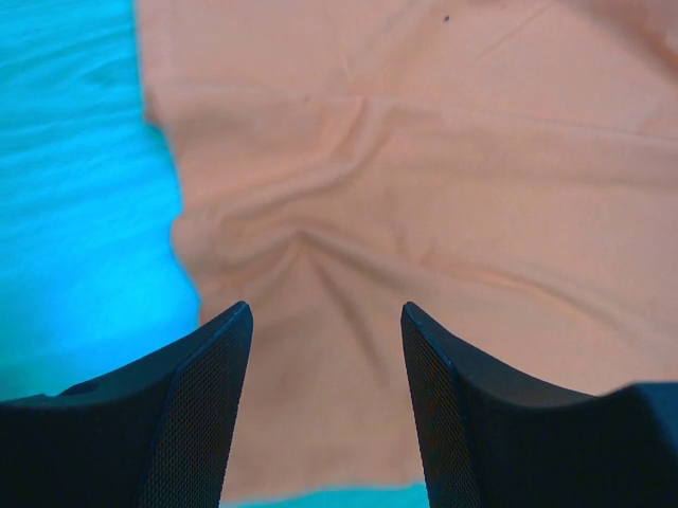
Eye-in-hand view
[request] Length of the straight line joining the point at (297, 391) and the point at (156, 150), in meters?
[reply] Approximately 0.14 m.
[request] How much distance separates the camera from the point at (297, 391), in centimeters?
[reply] Approximately 21 cm.
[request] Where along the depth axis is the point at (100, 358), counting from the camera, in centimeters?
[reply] Approximately 20 cm.
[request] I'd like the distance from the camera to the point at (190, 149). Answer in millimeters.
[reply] Approximately 204 mm.
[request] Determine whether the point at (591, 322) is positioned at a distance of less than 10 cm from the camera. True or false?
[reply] False.
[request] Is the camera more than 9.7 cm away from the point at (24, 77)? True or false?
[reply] True.
